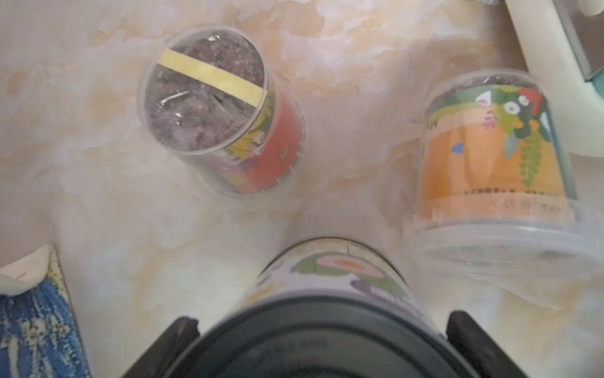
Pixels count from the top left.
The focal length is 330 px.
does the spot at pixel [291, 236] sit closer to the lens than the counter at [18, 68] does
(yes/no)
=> Yes
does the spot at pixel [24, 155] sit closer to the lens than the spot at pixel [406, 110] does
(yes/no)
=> No
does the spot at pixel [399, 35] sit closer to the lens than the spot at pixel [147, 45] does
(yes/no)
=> Yes
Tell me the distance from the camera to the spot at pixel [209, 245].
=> That's 192 mm.
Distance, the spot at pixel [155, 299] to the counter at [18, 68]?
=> Around 195 mm, point to point.
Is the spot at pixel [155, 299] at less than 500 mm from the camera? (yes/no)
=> Yes
